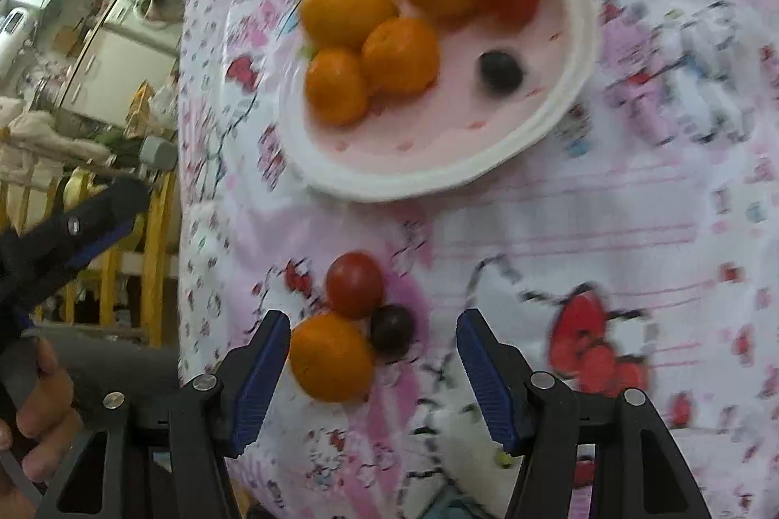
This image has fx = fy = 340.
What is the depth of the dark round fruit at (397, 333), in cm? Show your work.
Real size ~ 2.2 cm
Edge pixels: (368, 333), (415, 333)
Apparent size = 415 - 368 = 47 px
Distance = focal length * real size / apparent size = 340 * 2.2 / 47 = 15.9 cm
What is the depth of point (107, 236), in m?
0.106
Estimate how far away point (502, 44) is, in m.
0.149
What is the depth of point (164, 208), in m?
1.223
